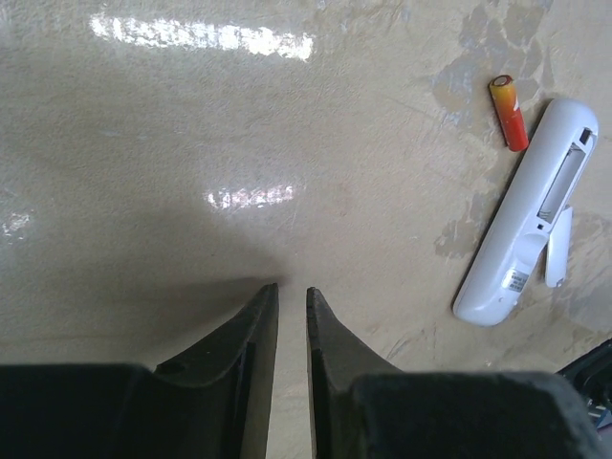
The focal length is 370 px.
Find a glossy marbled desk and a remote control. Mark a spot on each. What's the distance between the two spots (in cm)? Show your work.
Glossy marbled desk: at (191, 143), depth ≈ 12.2 cm
Remote control: at (516, 229), depth ≈ 21.2 cm
Offset across the image ≈ 15.9 cm
Depth offset = 21.2 − 12.2 = 9.0 cm
Distance = √(offset across the image² + depth offset²) = √(15.9² + 9.0²) = 18.3 cm
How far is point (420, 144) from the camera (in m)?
0.174
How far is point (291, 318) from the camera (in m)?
0.169
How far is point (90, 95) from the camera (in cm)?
10.4
